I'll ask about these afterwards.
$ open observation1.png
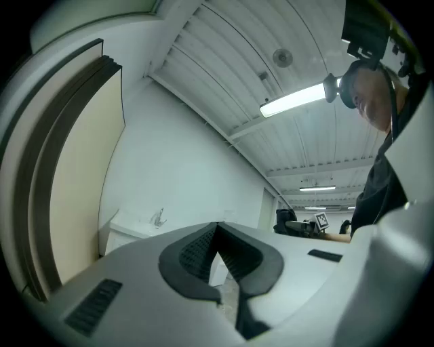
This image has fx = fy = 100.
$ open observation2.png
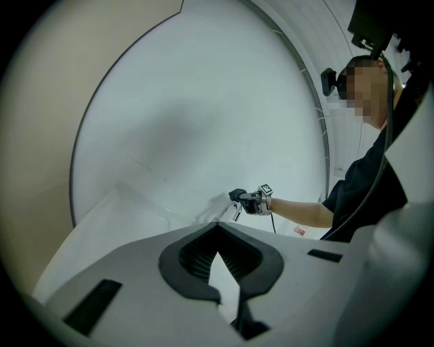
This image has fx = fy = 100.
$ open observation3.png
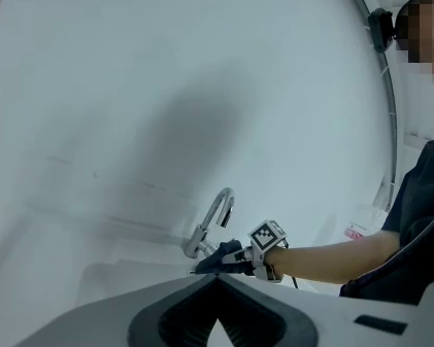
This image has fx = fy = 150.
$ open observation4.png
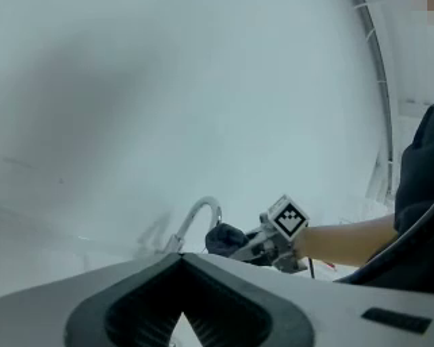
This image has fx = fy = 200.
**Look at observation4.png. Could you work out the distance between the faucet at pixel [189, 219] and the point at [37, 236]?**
Close to 0.39m.

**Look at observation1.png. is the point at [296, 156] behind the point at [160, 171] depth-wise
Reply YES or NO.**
YES

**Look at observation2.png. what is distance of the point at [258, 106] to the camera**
0.59m, roughly.

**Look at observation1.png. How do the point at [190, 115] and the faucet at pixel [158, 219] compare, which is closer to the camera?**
Should be the faucet at pixel [158, 219].

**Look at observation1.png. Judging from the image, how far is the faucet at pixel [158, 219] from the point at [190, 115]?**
Around 1.91m.

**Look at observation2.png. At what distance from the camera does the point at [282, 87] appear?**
That's 0.67m.

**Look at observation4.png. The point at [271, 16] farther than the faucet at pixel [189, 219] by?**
The gap is 0.11m.

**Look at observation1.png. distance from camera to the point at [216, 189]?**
2.02m or so.

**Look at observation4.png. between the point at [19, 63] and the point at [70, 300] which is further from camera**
The point at [19, 63] is further.

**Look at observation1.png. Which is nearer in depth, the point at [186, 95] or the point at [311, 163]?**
The closer one is the point at [186, 95].

